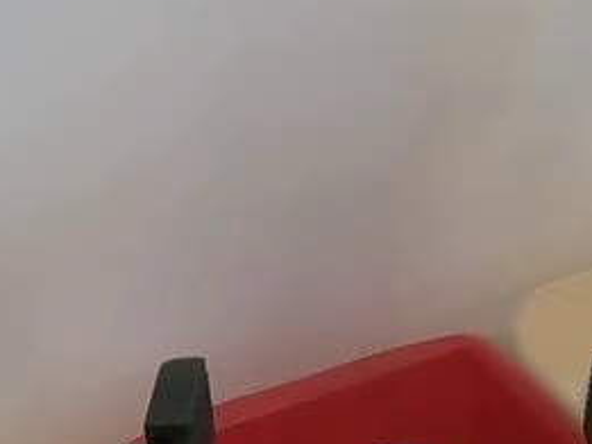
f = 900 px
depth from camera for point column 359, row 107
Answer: 41.6 centimeters.
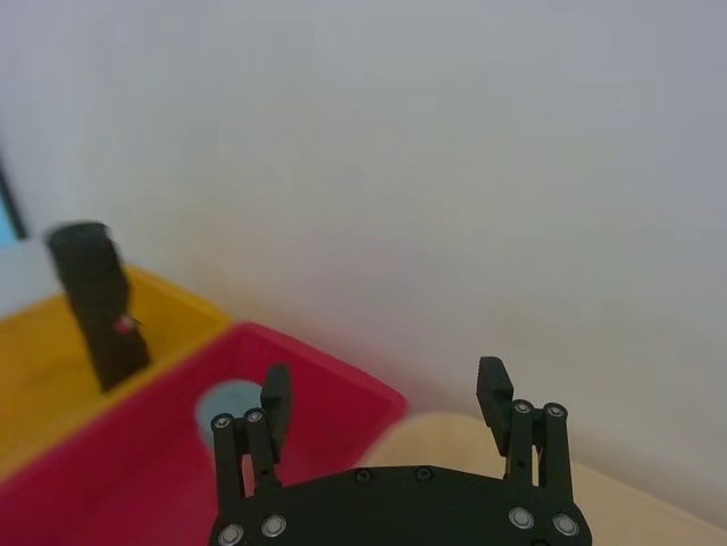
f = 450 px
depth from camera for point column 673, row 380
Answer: 26.3 centimeters.
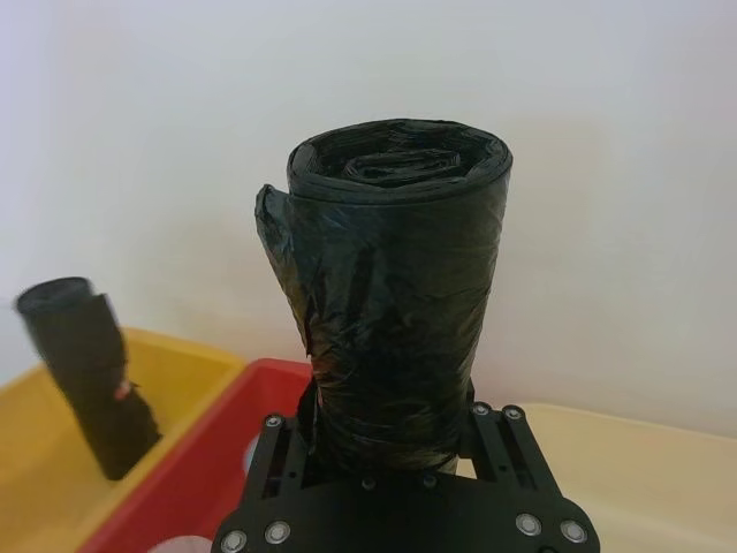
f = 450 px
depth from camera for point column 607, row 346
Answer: 30.7 centimeters.
